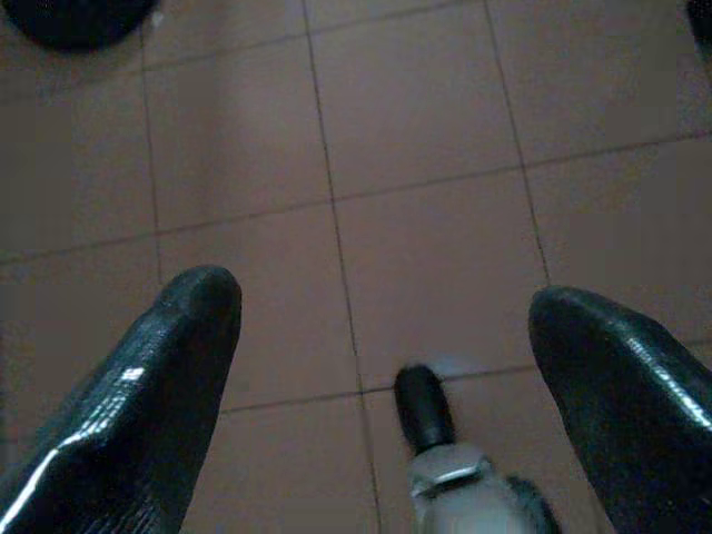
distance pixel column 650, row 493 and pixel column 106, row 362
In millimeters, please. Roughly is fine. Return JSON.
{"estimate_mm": 80}

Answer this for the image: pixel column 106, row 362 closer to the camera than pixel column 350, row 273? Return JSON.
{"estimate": true}

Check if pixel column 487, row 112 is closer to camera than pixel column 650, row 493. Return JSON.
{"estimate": false}

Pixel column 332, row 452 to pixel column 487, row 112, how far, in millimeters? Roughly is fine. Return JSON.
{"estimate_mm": 566}

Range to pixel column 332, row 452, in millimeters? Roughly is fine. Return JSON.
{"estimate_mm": 663}

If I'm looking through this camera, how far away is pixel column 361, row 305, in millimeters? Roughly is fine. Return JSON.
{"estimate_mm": 690}

